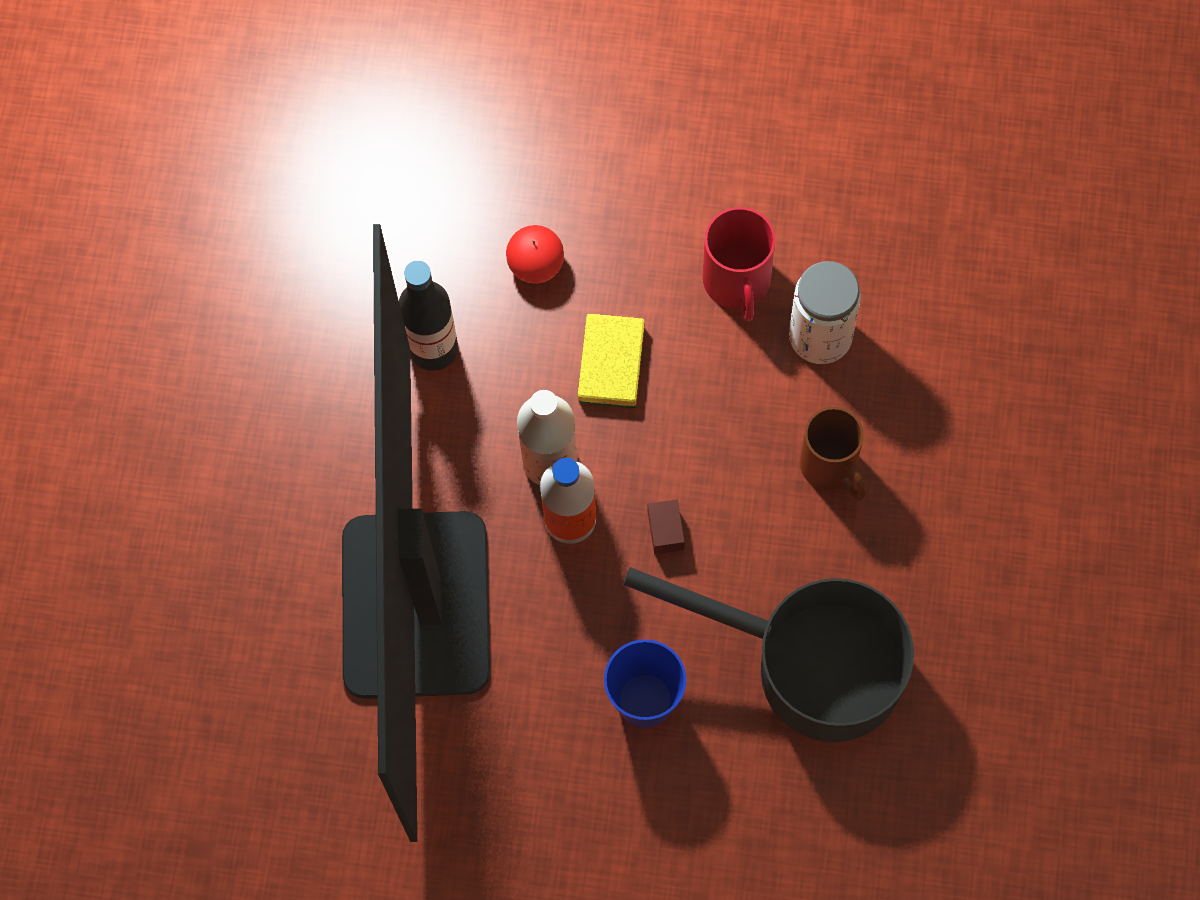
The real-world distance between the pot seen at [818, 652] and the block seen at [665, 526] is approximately 0.8 ft.
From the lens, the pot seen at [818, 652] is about 9.7 ft away.
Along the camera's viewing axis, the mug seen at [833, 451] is 10.0 ft out.
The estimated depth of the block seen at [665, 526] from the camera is 9.8 ft.
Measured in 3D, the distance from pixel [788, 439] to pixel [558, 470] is 1.1 ft.
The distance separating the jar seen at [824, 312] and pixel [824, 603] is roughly 1.1 ft.
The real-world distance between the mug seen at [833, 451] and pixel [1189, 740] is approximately 1.7 ft.
